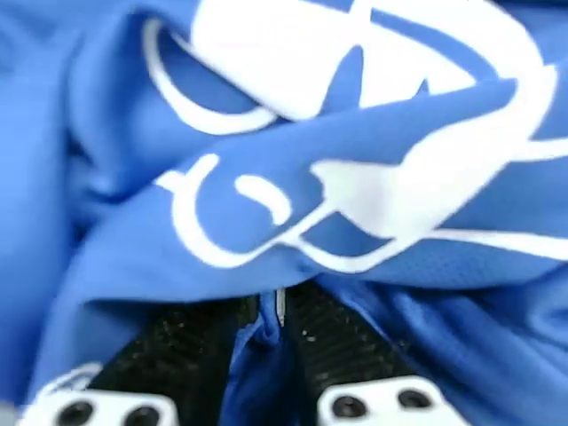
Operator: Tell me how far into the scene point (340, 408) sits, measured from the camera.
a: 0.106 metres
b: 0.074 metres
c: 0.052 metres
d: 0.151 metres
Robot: b: 0.074 metres
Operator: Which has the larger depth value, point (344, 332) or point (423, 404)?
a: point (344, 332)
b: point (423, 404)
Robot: a: point (344, 332)
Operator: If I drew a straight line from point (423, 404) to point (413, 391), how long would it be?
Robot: 0.003 metres
